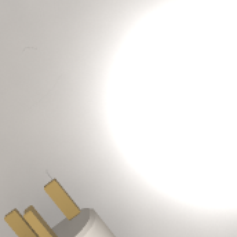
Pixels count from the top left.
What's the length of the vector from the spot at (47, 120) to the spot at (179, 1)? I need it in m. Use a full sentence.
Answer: The distance of the spot at (47, 120) from the spot at (179, 1) is about 0.075 metres.
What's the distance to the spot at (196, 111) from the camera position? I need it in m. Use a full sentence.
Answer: The estimated depth of the spot at (196, 111) from the camera is 0.246 metres.
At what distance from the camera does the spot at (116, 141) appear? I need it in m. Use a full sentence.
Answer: Looking through the camera, the spot at (116, 141) is about 0.244 metres away.
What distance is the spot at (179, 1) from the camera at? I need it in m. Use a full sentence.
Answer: The distance from the camera to the spot at (179, 1) is 0.238 metres.
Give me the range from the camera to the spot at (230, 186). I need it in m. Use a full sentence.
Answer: The image puts the spot at (230, 186) at a depth of 0.253 metres.
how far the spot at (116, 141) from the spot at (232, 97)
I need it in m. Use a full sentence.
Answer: As the crow flies, the spot at (116, 141) to the spot at (232, 97) is 0.054 metres.
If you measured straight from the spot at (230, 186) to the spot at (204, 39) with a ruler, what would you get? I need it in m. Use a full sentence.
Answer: Measured point to point, the spot at (230, 186) and the spot at (204, 39) are 0.067 metres apart.
